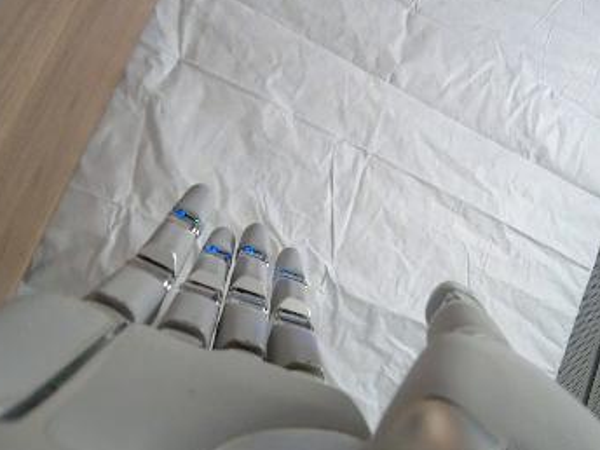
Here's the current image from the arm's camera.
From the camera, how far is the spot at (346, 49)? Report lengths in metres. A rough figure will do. Roughly 0.61 m from the viewpoint.
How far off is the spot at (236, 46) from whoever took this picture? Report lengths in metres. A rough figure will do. The spot at (236, 46) sits about 0.57 m away.
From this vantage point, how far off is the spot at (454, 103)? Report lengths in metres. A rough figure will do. Its depth is about 0.65 m.
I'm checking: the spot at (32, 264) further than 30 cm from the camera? yes
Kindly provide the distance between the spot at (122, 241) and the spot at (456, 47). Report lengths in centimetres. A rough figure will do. That's roughly 59 cm.
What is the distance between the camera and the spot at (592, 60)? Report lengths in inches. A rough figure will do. I'd estimate 28 in.
